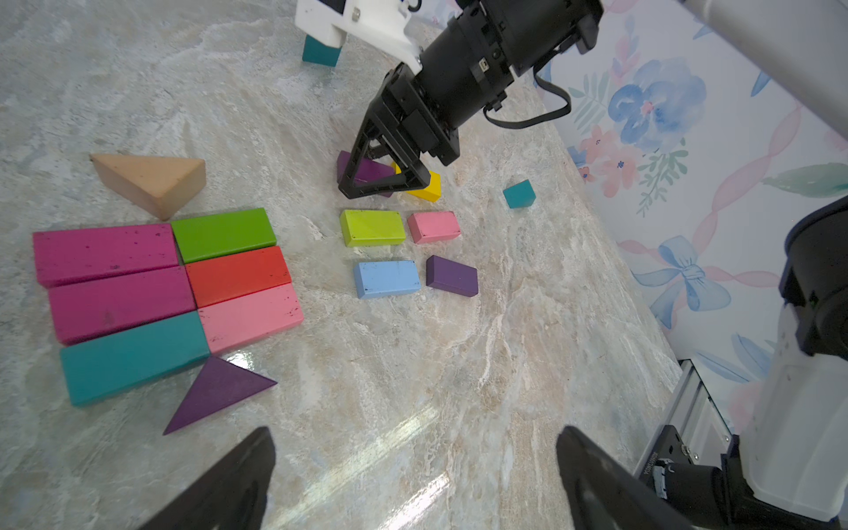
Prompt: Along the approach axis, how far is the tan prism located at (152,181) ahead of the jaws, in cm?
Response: 12.9 cm.

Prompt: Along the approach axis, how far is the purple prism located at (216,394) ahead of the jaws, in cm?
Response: 5.8 cm.

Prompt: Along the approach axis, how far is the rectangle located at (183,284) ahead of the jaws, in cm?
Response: 10.3 cm.

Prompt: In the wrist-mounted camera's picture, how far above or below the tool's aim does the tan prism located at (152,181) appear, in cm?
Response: 5.0 cm up.

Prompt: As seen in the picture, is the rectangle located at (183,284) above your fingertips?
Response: Yes.

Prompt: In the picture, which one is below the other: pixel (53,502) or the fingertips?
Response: Pixel (53,502).

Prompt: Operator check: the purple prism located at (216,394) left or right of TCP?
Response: Left.

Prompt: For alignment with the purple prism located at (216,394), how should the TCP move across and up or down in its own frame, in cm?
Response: 11.4 cm left; 4.7 cm down.

